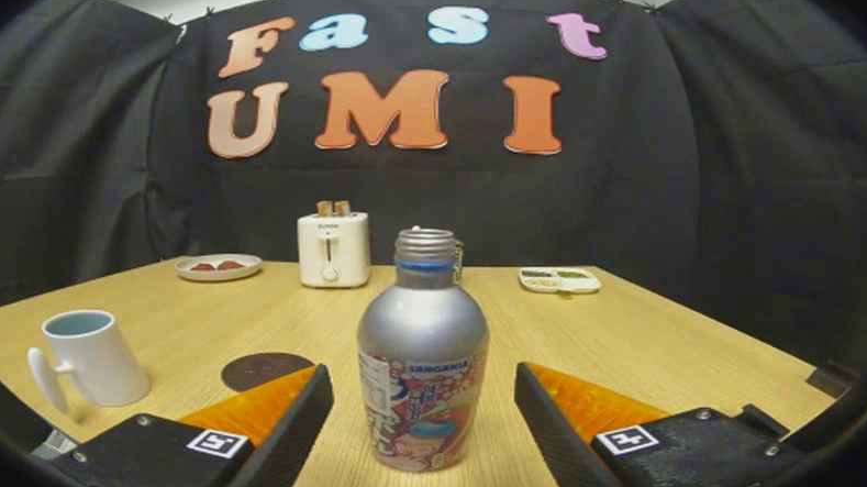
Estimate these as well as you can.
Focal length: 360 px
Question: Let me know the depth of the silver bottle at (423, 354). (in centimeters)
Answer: 16.6 centimeters

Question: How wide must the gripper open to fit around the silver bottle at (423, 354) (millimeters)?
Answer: 69 millimeters

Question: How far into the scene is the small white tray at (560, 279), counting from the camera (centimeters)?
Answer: 69.3 centimeters

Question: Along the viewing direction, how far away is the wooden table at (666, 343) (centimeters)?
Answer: 35.8 centimeters

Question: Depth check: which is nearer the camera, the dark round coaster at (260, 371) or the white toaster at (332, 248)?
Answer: the dark round coaster

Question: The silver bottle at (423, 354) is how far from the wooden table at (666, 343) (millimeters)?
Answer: 392 millimeters

